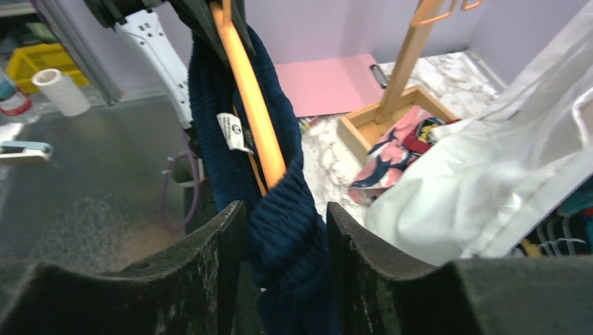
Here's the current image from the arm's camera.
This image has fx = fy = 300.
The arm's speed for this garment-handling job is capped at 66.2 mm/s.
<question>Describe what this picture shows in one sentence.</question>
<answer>Black gripper fingers are near a dark blue piece of fabric hanging on an orange bar, with a marble-patterned surface, a patterned cloth and a large white sheet of material behind it.</answer>
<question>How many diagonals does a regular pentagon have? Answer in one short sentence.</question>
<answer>A regular pentagon has five diagonals.</answer>
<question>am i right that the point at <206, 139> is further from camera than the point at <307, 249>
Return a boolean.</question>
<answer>true</answer>
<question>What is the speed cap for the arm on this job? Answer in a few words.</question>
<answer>66.2 mm/s</answer>
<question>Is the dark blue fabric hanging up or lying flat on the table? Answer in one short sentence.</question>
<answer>The dark blue fabric is hanging up.</answer>
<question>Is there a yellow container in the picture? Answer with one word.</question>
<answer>Yes</answer>
